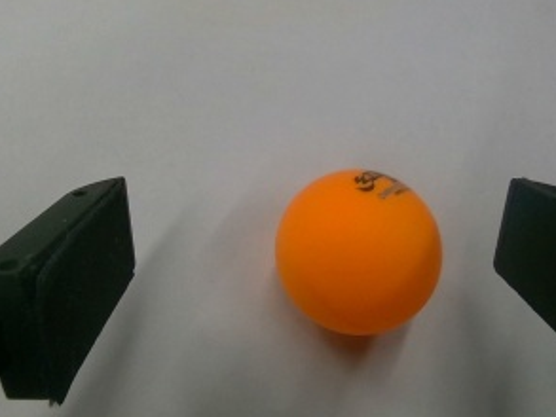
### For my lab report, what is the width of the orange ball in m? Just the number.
0.038

